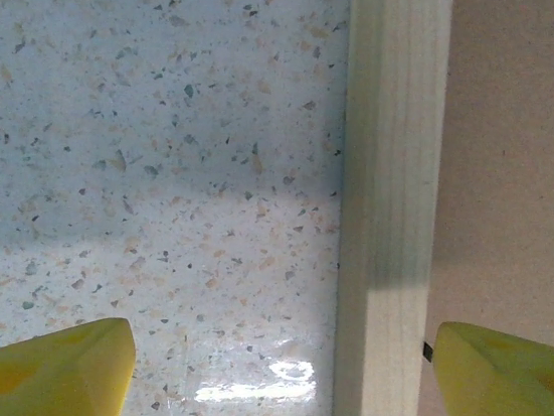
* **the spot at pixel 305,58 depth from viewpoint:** 115 mm
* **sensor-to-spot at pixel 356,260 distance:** 114 mm
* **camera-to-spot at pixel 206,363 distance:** 130 mm
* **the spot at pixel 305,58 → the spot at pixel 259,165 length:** 34 mm
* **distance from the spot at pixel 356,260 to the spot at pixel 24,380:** 83 mm
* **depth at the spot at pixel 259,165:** 120 mm
